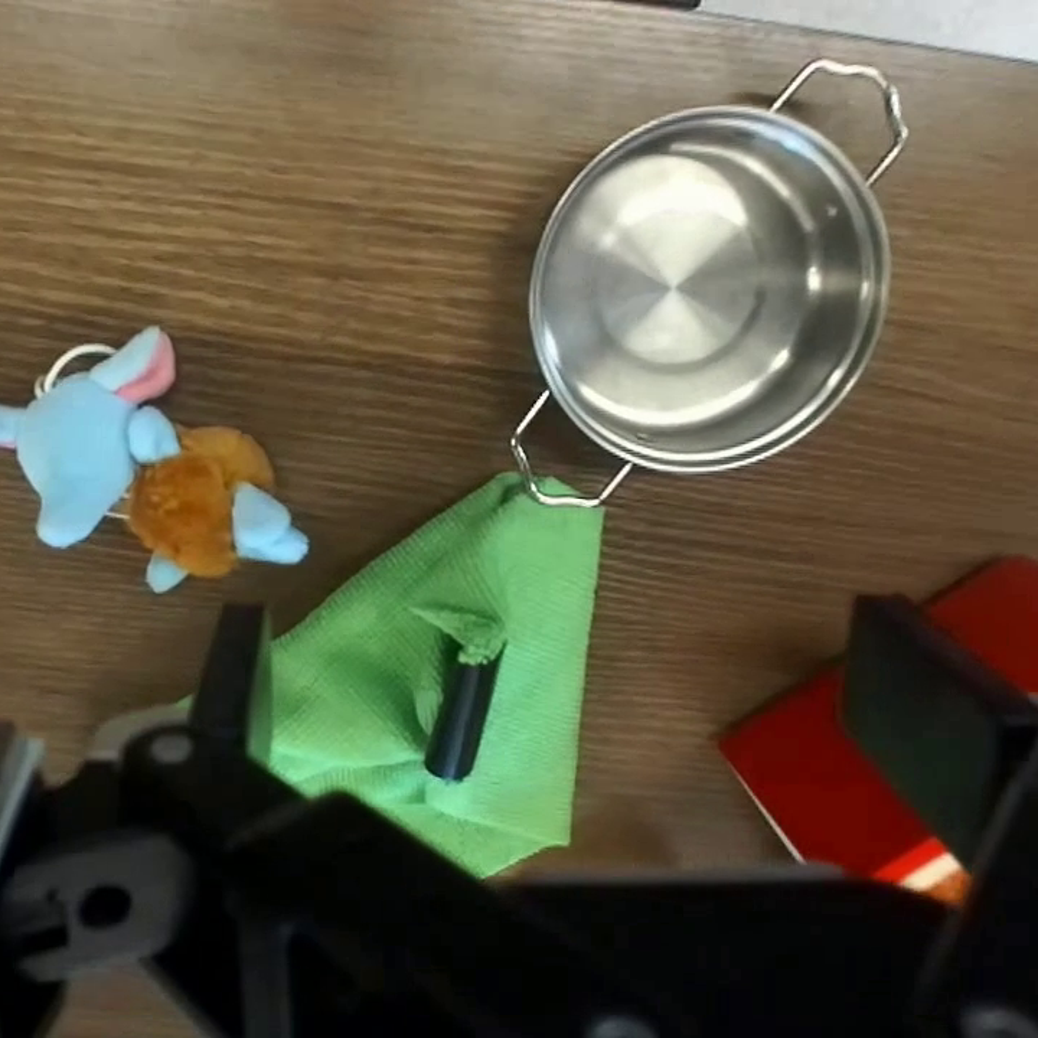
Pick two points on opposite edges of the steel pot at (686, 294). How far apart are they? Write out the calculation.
Physical size ≈ 10.0 cm
Opposite edges: (669, 114), (786, 445)
Size in the image = sqrt((786 - 669)^2 + (445 - 114)^2) = 351 px
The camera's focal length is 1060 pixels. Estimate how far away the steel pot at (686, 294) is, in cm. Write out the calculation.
Depth = focal length * physical size / size in the image = 1060 * 10.0 / 351 = 30.2 cm
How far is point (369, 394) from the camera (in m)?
0.328
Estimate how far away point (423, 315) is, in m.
0.322
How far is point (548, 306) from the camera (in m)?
0.315
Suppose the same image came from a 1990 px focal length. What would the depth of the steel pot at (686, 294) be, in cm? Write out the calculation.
Depth = focal length * physical size / size in the image = 1990 * 10.0 / 351 = 56.7 cm
